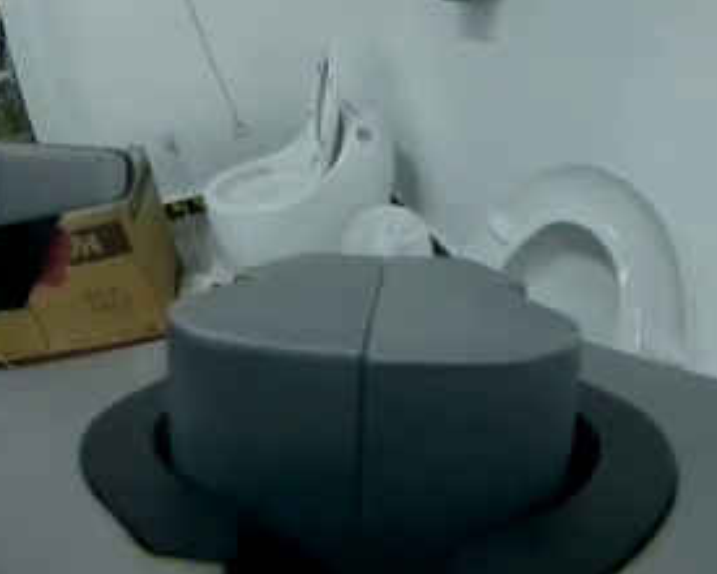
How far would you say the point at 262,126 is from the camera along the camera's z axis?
176.8 cm

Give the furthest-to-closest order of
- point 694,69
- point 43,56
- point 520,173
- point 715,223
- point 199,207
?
point 199,207
point 43,56
point 520,173
point 715,223
point 694,69

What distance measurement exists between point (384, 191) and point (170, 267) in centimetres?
84.7

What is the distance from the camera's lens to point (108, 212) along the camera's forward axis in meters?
0.99

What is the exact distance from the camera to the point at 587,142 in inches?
26.11

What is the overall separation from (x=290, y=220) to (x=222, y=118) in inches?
33.27

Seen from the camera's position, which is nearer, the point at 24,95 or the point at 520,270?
the point at 520,270

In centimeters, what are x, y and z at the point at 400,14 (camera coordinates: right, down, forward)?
(13.2, -87.9, 106.5)

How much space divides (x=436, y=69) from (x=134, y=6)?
51.88 inches

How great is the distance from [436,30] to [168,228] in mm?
1246

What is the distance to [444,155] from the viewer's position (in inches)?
47.42

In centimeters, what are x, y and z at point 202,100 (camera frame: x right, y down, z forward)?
(-74.5, -80.4, 160.5)

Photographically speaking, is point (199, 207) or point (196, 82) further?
point (199, 207)

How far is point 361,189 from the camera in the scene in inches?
47.98

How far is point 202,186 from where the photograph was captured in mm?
1889

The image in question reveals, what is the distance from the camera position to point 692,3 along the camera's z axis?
343 millimetres

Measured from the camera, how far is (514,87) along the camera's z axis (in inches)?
30.50

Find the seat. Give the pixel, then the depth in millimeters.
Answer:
[603, 243], 382 millimeters
